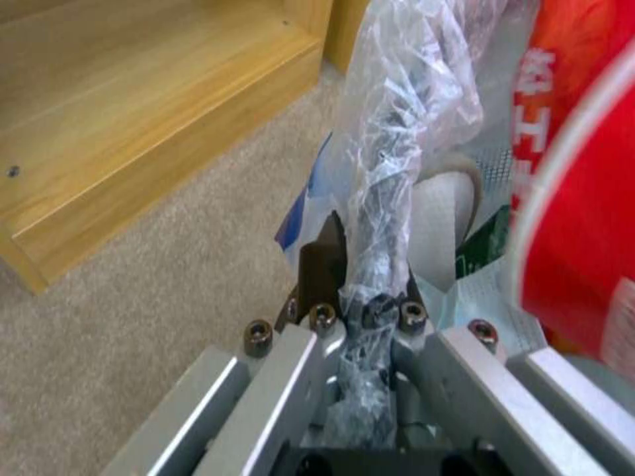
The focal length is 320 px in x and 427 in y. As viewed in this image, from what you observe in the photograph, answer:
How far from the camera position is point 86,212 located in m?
0.43

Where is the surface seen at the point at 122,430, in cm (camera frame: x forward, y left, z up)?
(38.6, 23.6, -17.3)

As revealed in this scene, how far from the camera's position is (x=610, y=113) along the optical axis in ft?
0.43

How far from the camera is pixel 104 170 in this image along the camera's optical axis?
0.43 m

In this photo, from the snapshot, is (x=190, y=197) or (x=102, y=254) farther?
(x=190, y=197)

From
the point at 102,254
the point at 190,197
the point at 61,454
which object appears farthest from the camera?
the point at 190,197

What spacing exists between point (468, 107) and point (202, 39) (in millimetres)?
620

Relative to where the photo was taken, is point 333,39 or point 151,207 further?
point 333,39

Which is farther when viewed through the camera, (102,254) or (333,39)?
(333,39)

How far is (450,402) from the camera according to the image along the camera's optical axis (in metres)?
0.09

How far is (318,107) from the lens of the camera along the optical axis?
0.74 metres

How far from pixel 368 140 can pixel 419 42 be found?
0.107ft

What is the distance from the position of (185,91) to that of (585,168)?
553mm

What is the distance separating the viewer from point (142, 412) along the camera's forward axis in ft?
1.31

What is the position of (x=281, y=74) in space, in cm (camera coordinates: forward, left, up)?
(64.2, 7.1, 24.9)

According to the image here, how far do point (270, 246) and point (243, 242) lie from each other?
44 mm

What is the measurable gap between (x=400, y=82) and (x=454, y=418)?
0.09m

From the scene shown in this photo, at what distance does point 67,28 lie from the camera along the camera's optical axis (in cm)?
53.7

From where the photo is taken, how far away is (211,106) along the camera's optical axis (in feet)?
1.77

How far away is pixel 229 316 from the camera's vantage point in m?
0.48

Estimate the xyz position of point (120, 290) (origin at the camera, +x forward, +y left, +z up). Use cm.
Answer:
(45.8, 28.1, -5.3)

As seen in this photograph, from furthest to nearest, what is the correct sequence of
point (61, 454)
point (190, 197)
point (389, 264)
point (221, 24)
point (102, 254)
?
1. point (221, 24)
2. point (190, 197)
3. point (102, 254)
4. point (61, 454)
5. point (389, 264)

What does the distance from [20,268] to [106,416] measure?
17.4 centimetres
